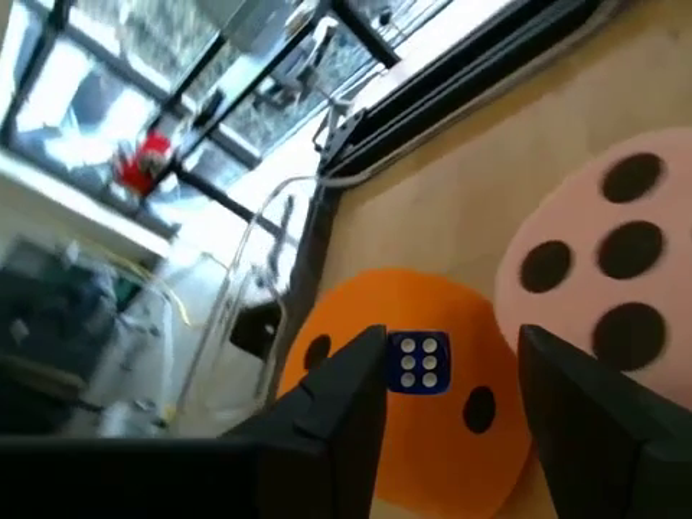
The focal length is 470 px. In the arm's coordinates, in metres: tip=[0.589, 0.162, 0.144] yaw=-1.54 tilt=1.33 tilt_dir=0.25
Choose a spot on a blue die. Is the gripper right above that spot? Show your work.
Blue die: pixel (415, 382)
Where the gripper would land: (448, 346)
Error right in the picture ≈ -0.006 m
Error up in the picture ≈ -0.010 m
Picture right, in the arm's axes = (cos(yaw), sin(yaw)) = (cos(-1.54), sin(-1.54)) = (0.031, -1.000)
Picture up, in the arm's axes = (-sin(yaw), cos(yaw)) = (1.000, 0.031)
Move = error right * picture right + error up * picture up = -0.006 * (0.031, -1.000) + (-0.010) * (1.000, 0.031) = (-0.010, 0.006) m
Target = tip + move = (0.589, 0.162) + (-0.010, 0.006) = (0.579, 0.168) m
Distance to move = sqrt((-0.010)^2 + 0.006^2) = 0.012 m
Lined up (within 0.02 m)? 0.012 < 0.02, so yes
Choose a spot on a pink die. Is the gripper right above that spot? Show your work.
Pink die: pixel (689, 289)
Where the gripper would land: (448, 346)
Error right in the picture ≈ 0.049 m
Error up in the picture ≈ 0.005 m
Picture right, in the arm's axes = (cos(yaw), sin(yaw)) = (cos(-1.54), sin(-1.54)) = (0.031, -1.000)
Picture up, in the arm's axes = (-sin(yaw), cos(yaw)) = (1.000, 0.031)
Move = error right * picture right + error up * picture up = 0.049 * (0.031, -1.000) + 0.005 * (1.000, 0.031) = (0.007, -0.049) m
Target = tip + move = (0.589, 0.162) + (0.007, -0.049) = (0.596, 0.113) m
Distance to move = sqrt(0.007^2 + (-0.049)^2) = 0.049 m
Lined up (within 0.02 m)? 0.049 >= 0.02, so no
